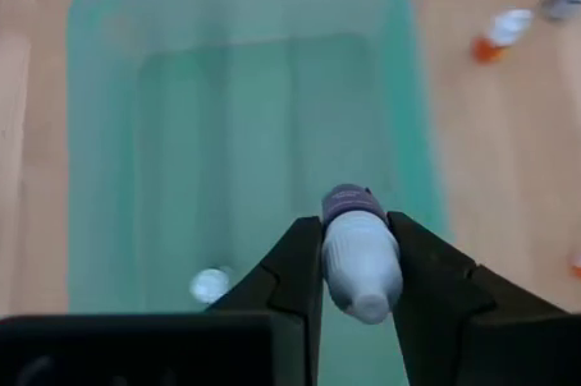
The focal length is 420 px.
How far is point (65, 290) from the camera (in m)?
0.255
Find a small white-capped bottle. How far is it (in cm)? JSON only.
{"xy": [511, 22], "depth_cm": 25.5}
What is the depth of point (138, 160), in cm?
27.2
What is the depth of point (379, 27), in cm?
28.9
